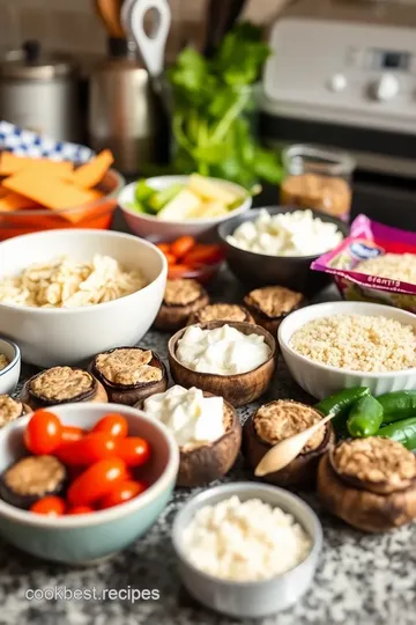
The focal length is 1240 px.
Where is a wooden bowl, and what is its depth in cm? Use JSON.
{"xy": [227, 383], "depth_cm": 102.3}
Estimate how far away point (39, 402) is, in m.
0.987
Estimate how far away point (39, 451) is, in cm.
90.6
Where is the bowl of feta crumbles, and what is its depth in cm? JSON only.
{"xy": [281, 247], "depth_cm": 121.7}
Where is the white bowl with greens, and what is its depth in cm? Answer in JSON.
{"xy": [180, 205], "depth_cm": 130.2}
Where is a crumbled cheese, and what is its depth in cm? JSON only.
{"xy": [244, 541], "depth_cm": 85.9}
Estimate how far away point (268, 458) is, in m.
0.930
